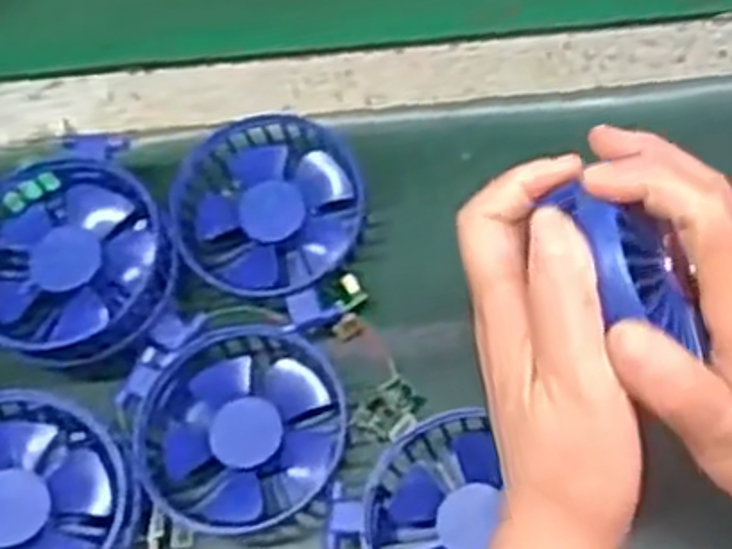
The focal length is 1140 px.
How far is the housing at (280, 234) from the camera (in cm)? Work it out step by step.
Opposite edges: (295, 116), (295, 324)
Actual span ≈ 9.8 cm
Apparent span = 324 - 116 = 208 px
Distance from the camera = focal length * actual span / apparent span = 1140 * 9.8 / 208 = 53.7 cm
